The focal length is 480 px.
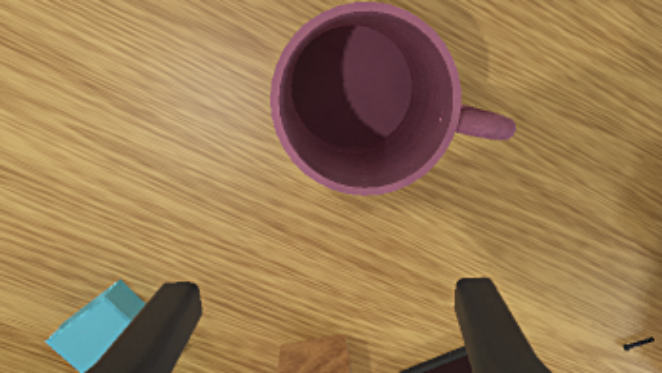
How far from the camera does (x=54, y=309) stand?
0.285m

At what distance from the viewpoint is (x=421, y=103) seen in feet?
0.740

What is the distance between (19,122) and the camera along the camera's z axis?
0.258 metres

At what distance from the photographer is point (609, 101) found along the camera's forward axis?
0.849 ft

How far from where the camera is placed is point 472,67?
253 millimetres

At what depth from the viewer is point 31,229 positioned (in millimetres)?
272

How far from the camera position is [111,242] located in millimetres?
275

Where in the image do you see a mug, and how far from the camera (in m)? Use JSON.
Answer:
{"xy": [371, 99], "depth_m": 0.253}
